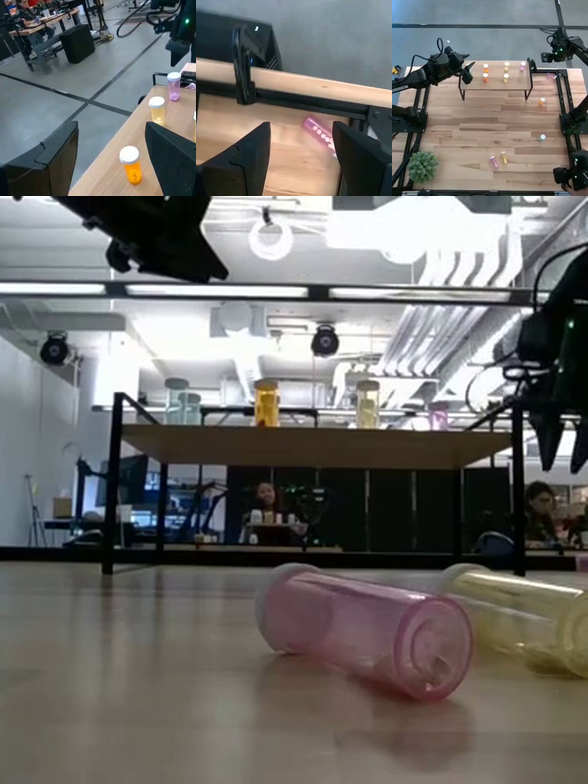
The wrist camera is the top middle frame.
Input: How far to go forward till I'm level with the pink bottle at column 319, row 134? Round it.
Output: 12 cm
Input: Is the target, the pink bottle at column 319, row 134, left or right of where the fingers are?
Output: right
